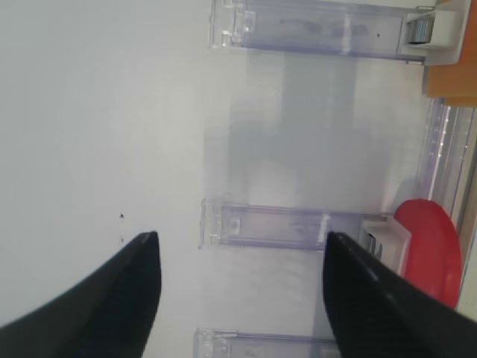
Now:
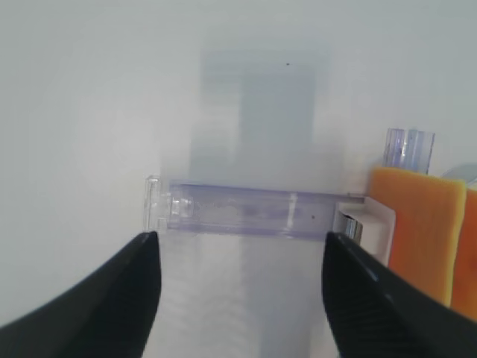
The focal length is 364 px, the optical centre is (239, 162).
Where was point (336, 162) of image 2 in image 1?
out of view
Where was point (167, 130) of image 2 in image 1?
out of view
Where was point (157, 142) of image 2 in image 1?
out of view
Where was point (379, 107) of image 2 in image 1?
out of view
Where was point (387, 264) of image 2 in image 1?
[461, 51]
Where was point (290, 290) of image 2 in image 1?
[351, 117]
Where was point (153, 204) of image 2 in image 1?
[218, 24]
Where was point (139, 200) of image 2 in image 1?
[204, 19]
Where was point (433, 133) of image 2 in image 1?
out of view
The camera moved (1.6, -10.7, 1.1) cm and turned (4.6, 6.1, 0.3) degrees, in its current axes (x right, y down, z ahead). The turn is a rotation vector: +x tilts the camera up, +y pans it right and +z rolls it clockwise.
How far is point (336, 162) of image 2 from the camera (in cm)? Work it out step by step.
In image 1: out of view, so can't triangulate
Estimated depth ≈ 26.4 cm
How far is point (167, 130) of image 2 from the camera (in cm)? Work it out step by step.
In image 1: out of view, so can't triangulate
Estimated depth ≈ 24.9 cm
